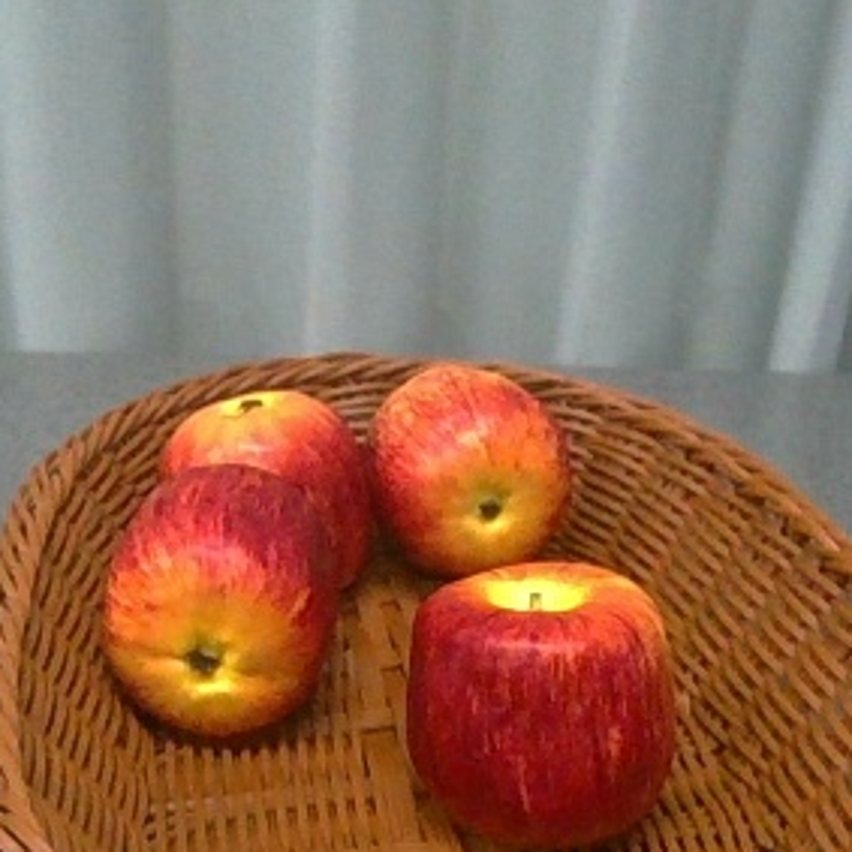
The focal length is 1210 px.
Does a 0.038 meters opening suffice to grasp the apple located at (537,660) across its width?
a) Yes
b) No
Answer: b
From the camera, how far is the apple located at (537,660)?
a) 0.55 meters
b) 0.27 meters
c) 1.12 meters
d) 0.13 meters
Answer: b
